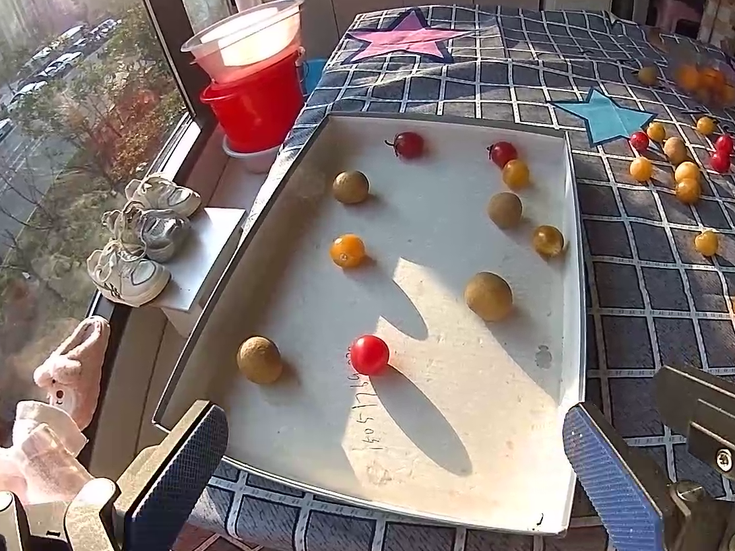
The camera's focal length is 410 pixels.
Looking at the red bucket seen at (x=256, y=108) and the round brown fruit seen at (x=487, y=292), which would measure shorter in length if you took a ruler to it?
The round brown fruit.
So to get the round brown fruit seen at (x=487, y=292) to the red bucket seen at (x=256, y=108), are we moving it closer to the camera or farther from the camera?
Farther.
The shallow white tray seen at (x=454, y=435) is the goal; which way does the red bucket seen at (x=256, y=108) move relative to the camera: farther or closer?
Closer.
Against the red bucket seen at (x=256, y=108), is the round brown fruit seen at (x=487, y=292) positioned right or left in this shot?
Right.
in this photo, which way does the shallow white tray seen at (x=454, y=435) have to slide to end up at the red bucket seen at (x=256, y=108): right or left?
Left.
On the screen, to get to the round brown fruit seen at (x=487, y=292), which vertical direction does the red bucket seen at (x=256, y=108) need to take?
Down.
